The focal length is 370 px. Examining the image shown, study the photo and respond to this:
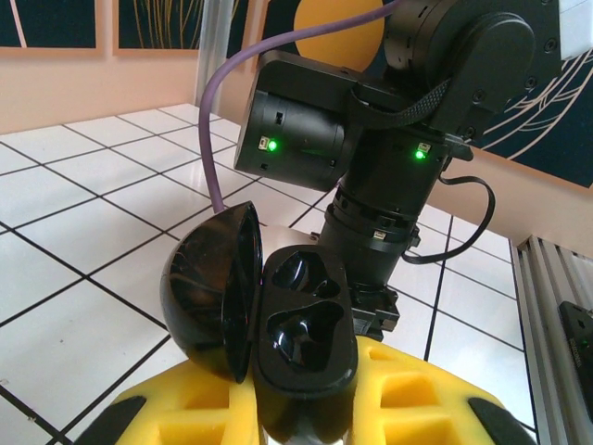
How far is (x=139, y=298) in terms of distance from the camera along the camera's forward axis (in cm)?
32.0

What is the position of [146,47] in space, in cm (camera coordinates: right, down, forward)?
(-26.5, -31.7, 65.2)

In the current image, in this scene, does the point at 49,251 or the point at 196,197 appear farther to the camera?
the point at 196,197

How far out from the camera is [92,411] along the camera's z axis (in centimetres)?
23.5

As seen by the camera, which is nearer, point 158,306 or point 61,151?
point 158,306

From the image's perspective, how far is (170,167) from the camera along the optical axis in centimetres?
54.0

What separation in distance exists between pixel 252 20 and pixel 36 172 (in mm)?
518

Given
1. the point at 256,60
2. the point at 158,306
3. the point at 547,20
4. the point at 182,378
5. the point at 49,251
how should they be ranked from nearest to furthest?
the point at 182,378
the point at 547,20
the point at 158,306
the point at 49,251
the point at 256,60

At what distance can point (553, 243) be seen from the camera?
0.661 m

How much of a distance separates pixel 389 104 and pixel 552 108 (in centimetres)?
55.9

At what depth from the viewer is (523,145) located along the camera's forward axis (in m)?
0.625

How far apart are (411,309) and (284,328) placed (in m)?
0.360

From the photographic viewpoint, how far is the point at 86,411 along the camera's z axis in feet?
0.767

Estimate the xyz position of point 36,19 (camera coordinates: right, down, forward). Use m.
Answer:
(-0.338, -0.269, 0.476)

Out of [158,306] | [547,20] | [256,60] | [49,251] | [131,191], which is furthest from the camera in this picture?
[256,60]

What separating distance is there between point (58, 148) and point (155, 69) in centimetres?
27.3

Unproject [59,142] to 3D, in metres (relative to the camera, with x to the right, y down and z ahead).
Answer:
(-0.335, -0.117, 0.518)

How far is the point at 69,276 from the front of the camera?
0.322 meters

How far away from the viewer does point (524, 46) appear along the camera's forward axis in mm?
161

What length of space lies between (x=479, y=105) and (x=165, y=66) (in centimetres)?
67.9

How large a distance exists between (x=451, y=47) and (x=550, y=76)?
0.187ft

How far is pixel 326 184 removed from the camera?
0.213 metres
